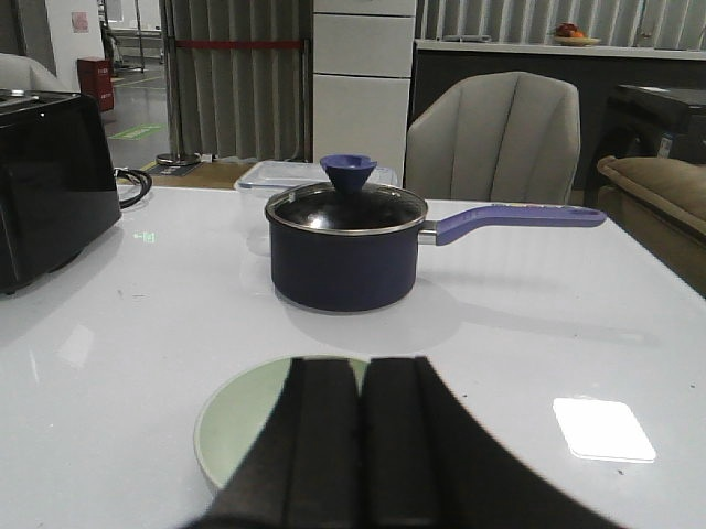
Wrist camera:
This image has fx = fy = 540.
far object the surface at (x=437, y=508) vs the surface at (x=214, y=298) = The surface at (x=214, y=298).
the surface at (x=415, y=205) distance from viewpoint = 58.1 cm.
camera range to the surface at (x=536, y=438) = 38.9 cm.
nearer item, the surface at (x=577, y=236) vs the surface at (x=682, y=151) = The surface at (x=577, y=236).
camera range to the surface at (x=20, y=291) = 56.6 cm.
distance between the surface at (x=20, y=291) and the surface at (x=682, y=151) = 182.6 cm.
